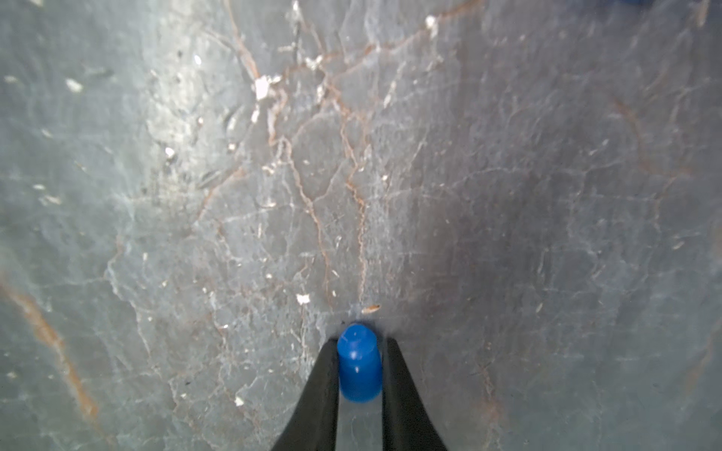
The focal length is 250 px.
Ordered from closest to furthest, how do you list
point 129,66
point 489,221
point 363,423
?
point 129,66, point 489,221, point 363,423

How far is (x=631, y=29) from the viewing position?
0.072 metres

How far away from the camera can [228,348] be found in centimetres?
9.5

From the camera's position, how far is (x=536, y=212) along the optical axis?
0.288ft

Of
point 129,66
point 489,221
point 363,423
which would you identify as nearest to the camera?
point 129,66

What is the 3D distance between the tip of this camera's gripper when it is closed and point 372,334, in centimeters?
1.3

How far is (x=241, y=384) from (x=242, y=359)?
12 millimetres

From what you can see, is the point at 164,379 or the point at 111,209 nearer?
the point at 111,209

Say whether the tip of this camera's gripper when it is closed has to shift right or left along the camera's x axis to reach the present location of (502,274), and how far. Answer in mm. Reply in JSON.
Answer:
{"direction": "right", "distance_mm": 55}

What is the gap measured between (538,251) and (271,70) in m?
0.105

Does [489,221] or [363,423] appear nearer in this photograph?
[489,221]

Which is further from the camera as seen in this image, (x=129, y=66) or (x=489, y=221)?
(x=489, y=221)

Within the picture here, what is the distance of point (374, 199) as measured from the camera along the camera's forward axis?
8.2 centimetres

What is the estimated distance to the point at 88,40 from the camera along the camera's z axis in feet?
0.206

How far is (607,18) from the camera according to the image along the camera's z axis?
7.1 cm

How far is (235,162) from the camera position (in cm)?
7.4

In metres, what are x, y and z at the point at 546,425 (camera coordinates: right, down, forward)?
(0.095, 0.096, 0.125)

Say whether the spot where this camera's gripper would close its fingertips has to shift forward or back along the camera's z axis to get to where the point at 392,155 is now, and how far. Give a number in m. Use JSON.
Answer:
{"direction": "back", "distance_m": 0.017}

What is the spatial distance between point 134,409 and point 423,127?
147mm

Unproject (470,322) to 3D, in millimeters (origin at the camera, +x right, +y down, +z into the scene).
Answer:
(46, 39, 101)

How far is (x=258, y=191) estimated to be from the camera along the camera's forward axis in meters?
0.078

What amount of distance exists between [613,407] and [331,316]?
150 millimetres

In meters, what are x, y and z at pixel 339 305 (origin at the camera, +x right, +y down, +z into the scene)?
(-0.006, 0.030, 0.093)

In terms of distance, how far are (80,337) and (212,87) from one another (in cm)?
9.4

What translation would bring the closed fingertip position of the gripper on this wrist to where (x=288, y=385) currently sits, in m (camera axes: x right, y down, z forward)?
(-0.028, 0.013, 0.008)

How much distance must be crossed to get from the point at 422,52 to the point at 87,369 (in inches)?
5.99

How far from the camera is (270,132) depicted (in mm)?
73
